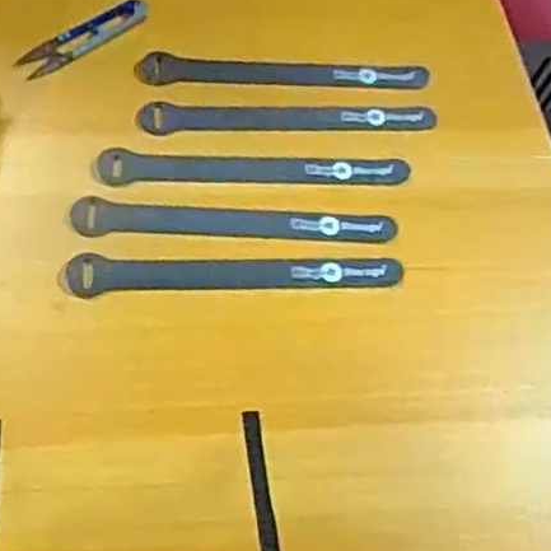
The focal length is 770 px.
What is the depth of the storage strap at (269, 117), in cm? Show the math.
Endpoints: (137, 117), (436, 117)
Actual size ≈ 19.8 cm
Apparent size = 436 − 137 = 299 px
Distance = focal length × actual size ÷ apparent size = 770 × 19.8 ÷ 299 = 51.0 cm
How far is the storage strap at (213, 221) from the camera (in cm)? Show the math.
Endpoints: (70, 215), (394, 223)
Actual size ≈ 19.7 cm
Apparent size = √((394 − 70)² + (223 − 215)²) = 324 px
Distance = focal length × actual size ÷ apparent size = 770 × 19.7 ÷ 324 = 46.8 cm
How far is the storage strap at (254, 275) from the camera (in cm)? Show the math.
Endpoints: (62, 275), (401, 275)
Actual size ≈ 20.0 cm
Apparent size = 401 − 62 = 339 px
Distance = focal length × actual size ÷ apparent size = 770 × 20.0 ÷ 339 = 45.4 cm
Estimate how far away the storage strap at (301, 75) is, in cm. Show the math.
Endpoints: (135, 67), (429, 73)
Actual size ≈ 20.3 cm
Apparent size = √((429 − 135)² + (73 − 67)²) = 294 px
Distance = focal length × actual size ÷ apparent size = 770 × 20.3 ÷ 294 = 53.2 cm
